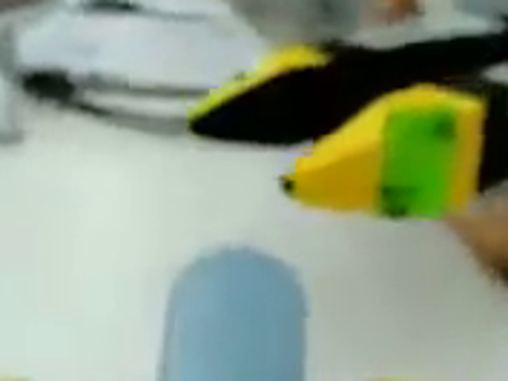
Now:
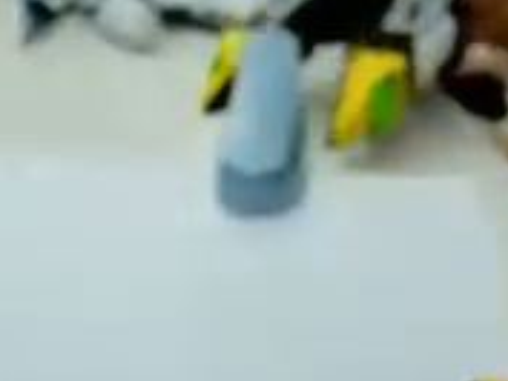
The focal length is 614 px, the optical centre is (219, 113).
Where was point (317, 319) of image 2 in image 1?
out of view
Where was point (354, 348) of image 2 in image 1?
out of view
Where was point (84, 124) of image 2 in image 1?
out of view
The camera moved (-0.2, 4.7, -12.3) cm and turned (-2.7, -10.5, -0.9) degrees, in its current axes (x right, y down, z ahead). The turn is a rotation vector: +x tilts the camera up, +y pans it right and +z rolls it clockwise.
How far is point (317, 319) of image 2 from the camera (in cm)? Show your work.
In image 1: out of view, so can't triangulate
Depth by eye ~ 15.5 cm
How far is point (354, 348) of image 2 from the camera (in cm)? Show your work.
In image 1: out of view, so can't triangulate
Depth by eye ~ 14.3 cm
